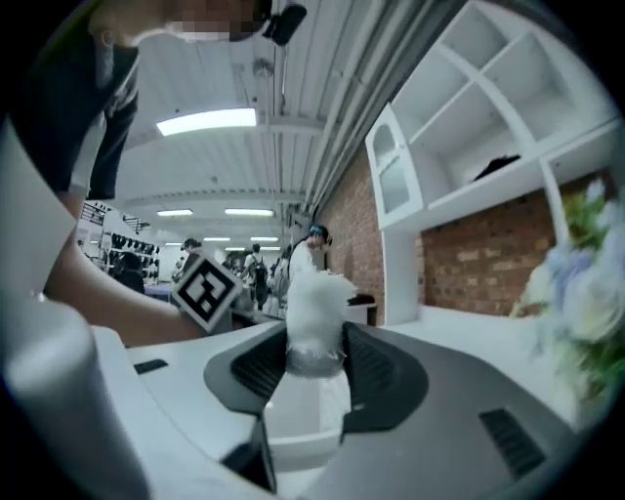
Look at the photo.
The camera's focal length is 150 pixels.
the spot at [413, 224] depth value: 63cm
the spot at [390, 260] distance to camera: 71cm
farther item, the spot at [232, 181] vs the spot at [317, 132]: the spot at [232, 181]
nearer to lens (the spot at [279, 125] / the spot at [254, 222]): the spot at [279, 125]
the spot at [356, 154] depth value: 154cm
